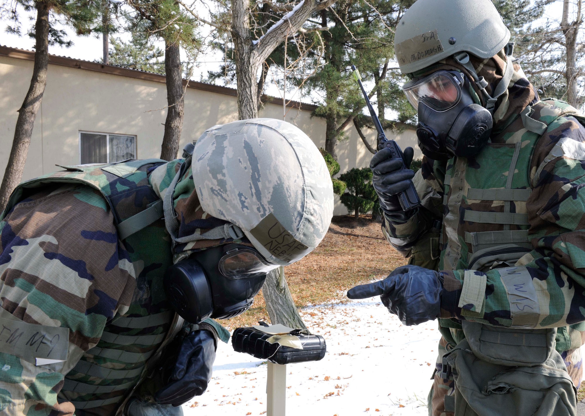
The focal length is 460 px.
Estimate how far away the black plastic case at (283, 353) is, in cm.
195.0
